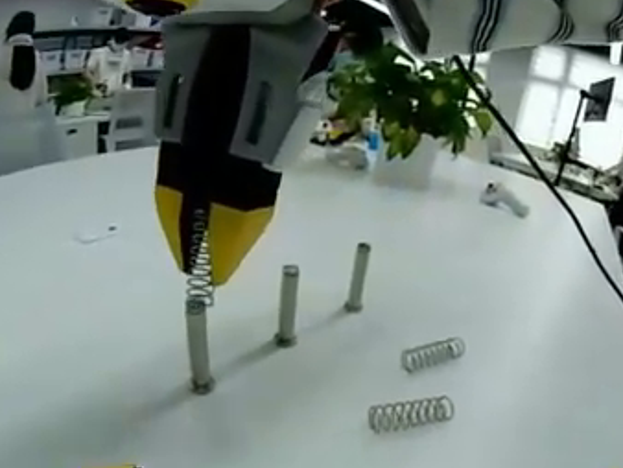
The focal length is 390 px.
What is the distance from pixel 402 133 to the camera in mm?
801

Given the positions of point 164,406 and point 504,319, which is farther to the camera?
point 504,319

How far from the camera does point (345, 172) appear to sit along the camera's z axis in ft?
3.136

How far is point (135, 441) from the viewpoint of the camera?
17.4 centimetres

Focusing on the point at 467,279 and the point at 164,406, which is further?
the point at 467,279

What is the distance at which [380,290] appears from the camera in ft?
1.220

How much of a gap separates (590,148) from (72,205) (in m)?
5.339

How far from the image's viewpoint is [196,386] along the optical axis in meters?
0.218

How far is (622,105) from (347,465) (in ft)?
19.064

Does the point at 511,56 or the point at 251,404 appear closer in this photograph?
the point at 251,404

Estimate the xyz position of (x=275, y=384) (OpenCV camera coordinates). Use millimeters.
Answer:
(-25, 93, 232)

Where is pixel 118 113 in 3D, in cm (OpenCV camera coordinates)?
(-146.1, -94.3, 259.8)

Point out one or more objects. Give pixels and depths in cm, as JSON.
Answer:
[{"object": "potted plant", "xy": [415, 98], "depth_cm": 78.6}]

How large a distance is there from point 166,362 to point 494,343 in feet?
0.862

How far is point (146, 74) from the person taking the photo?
5.106 meters

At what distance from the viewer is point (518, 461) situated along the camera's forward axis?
175mm

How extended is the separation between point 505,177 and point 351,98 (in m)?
0.931

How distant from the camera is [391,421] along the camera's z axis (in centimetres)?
20.5
